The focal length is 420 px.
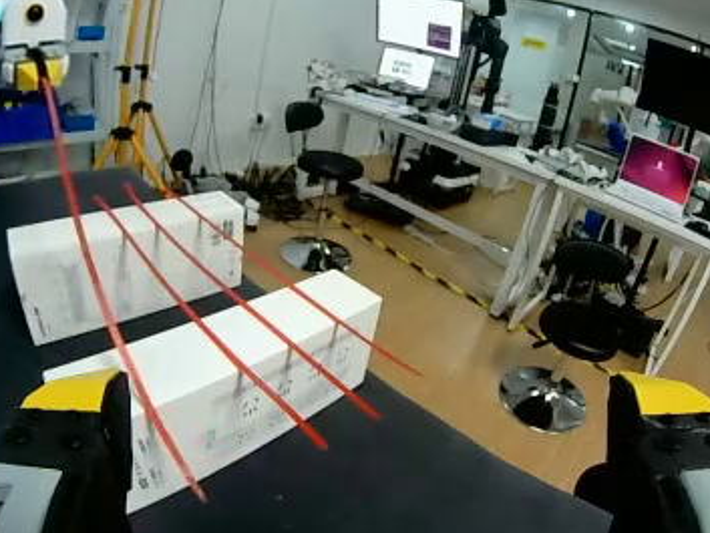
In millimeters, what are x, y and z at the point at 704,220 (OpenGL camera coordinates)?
(1507, 126, -1370)

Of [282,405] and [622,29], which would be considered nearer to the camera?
[282,405]

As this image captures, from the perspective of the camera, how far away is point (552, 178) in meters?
1.566

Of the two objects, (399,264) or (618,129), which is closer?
(399,264)

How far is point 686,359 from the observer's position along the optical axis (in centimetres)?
178.7

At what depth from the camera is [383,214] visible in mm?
2812

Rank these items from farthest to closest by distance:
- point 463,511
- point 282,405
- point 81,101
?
point 81,101 → point 463,511 → point 282,405

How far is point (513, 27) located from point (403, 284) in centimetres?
465.4

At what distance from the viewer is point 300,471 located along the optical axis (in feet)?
1.071

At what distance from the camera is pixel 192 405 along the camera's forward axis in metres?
0.252

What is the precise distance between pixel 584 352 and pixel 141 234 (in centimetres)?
130.2

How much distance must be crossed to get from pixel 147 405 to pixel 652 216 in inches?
67.75

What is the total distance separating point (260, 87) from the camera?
2.774m

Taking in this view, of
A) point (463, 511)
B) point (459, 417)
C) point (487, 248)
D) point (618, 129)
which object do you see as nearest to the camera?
point (463, 511)

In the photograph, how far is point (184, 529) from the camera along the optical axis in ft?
0.831

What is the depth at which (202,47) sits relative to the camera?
228.2 cm

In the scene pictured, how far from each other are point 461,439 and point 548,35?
578.3cm

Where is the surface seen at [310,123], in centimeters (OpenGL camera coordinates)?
(-22.2, 69.6, -199.4)

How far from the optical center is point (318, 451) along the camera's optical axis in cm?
34.7

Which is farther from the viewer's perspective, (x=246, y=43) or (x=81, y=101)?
(x=246, y=43)

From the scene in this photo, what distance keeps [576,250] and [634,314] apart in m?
1.042

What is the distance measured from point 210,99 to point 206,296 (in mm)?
2426

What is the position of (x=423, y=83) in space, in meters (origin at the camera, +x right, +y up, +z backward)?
(0.409, 1.085, -2.344)
